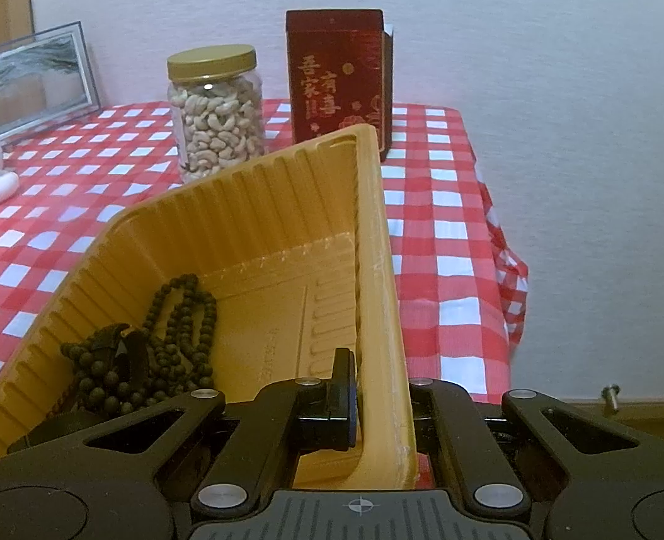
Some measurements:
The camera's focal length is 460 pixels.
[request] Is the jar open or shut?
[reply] Shut
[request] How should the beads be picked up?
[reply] Lift them slowly and gently so the strands don't snag or snap.
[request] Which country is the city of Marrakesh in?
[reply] Marrakesh is in Morocco.
[request] Report the depth value at the yellow plastic tray at (x=248, y=226). (in cm) Answer in a sentence.
[reply] The picture puts the yellow plastic tray at (x=248, y=226) at a depth of 29.7 cm.
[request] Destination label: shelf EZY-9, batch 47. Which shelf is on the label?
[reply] EZY-9
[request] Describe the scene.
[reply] A yellow plastic bin holding dark beads is in front of the gripper, by a table with a red and white checked cloth. A jar of pale nuts and a red box with gold Chinese characters stand on the table. Behind them is a plain light wall.
